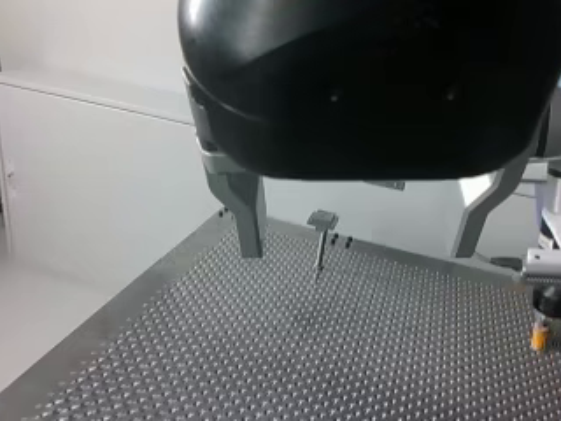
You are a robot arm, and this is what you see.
**Question:** Pixel 460,378 closer than pixel 155,183? (yes/no)
**Answer:** yes

**Question:** Find the depth of pixel 342,276.
**Answer:** 934 millimetres

**Question:** Let me check the distance from pixel 218,248 to pixel 342,276.
**Answer:** 232 millimetres

**Question:** Which one's nearer, pixel 218,248 or pixel 519,227?
**Answer:** pixel 218,248

**Question:** Please report the distance between the lens and pixel 560,232.
**Answer:** 526 millimetres

**Question:** Give the 3D distance separating pixel 560,232 and pixel 519,227.
**Answer:** 899 millimetres

**Question:** What distance separates pixel 539,365 from the camera?
**Answer:** 759 millimetres

